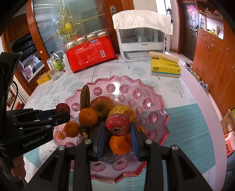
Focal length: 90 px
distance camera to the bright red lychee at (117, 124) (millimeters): 103
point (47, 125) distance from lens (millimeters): 89
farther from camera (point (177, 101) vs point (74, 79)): point (74, 79)
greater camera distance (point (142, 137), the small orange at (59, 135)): small orange at (59, 135)
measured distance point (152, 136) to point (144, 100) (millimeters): 99
